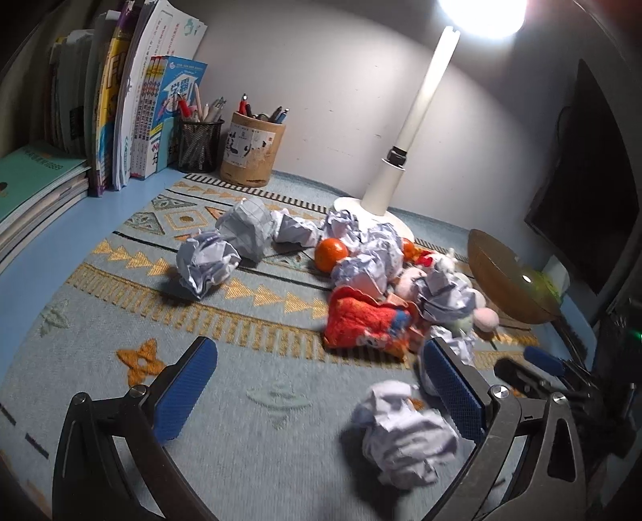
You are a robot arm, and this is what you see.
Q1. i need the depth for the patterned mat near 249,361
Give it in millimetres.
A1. 167 mm, roughly.

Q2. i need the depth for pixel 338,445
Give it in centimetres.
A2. 13.4 cm or so.

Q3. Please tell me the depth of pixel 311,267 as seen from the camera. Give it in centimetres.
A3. It's about 28.3 cm away.

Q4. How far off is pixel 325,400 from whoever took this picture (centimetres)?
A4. The depth is 16.1 cm.

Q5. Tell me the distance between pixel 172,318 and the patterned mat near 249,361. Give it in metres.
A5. approx 0.071 m

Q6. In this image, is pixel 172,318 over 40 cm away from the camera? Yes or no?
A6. no

